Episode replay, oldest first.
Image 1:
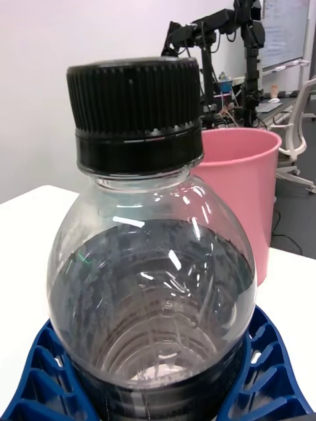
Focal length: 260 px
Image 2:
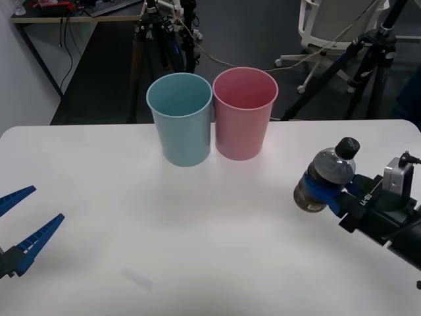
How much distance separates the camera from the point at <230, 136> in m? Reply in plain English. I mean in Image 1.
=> From the lens, the point at <230, 136> is about 0.42 metres away.
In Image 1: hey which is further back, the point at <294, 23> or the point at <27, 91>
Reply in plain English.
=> Seen from the camera, of the point at <294, 23> and the point at <27, 91> the further one is the point at <294, 23>.
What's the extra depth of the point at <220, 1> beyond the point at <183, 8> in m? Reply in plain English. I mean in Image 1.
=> Depth-wise, the point at <220, 1> exceeds the point at <183, 8> by 0.36 metres.
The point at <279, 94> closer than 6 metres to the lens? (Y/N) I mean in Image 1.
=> Y
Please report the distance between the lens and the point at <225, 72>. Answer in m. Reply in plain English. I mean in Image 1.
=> The point at <225, 72> lies at roughly 2.76 metres from the camera.
